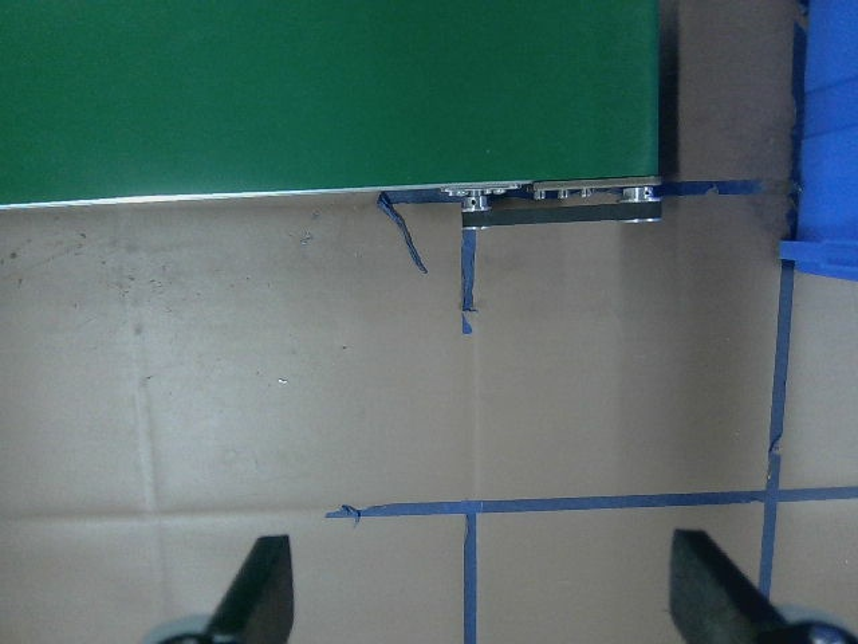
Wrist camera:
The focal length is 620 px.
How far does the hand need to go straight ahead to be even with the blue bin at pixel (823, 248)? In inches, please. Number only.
10.2

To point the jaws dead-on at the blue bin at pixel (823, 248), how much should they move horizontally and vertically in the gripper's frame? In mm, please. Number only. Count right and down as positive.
[245, -78]

